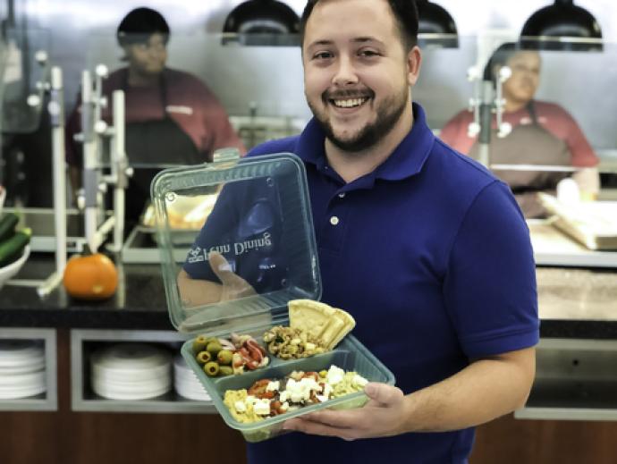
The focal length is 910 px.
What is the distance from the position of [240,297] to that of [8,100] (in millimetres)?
1923

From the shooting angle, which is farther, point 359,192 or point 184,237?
point 184,237

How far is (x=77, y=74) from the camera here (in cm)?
393

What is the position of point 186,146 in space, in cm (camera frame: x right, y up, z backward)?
(-39, 27, -291)

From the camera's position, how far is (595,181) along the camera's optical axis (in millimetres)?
2812

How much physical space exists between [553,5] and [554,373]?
46.5 inches

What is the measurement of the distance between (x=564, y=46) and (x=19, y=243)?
5.58 feet

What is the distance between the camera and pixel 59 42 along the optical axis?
13.0 ft

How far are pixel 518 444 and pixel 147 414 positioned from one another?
0.96 m

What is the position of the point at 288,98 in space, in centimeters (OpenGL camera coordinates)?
(-6, 42, -290)

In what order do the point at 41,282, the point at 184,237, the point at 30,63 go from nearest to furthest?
the point at 184,237 < the point at 41,282 < the point at 30,63

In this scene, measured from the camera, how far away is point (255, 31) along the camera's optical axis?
282cm

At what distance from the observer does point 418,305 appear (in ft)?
4.62

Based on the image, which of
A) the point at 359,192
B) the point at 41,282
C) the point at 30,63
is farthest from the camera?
the point at 30,63

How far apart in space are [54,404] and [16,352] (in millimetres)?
165

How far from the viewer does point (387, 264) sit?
1.41 meters

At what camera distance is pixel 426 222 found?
1402 mm

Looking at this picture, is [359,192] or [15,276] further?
[15,276]

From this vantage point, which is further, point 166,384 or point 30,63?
point 30,63

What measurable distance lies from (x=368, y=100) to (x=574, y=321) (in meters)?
1.09

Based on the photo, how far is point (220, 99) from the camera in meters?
2.89

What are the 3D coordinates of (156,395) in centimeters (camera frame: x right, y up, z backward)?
(-39, -42, -236)

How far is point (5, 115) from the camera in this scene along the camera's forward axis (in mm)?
3154
